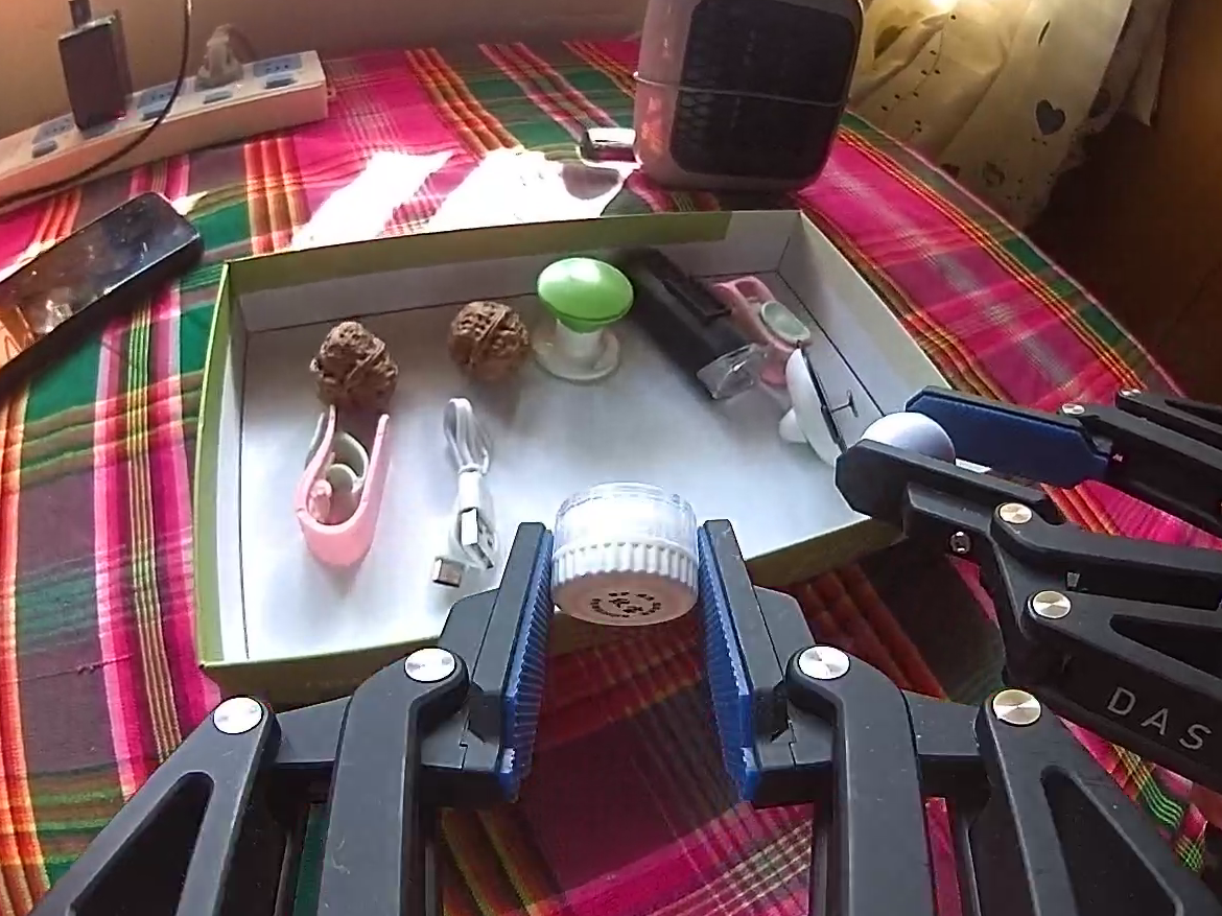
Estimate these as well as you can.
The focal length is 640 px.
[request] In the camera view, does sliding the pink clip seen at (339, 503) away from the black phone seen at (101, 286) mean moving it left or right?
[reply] right
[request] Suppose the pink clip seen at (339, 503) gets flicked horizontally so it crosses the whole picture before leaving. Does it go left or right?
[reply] right
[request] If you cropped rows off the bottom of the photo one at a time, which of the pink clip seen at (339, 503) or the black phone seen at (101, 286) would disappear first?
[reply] the pink clip
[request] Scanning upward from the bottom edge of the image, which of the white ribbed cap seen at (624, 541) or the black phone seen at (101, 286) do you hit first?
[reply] the white ribbed cap
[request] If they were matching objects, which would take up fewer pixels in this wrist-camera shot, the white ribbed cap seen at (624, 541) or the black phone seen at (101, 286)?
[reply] the black phone
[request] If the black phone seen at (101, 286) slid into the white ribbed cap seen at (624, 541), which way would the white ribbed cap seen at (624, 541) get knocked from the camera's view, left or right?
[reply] right
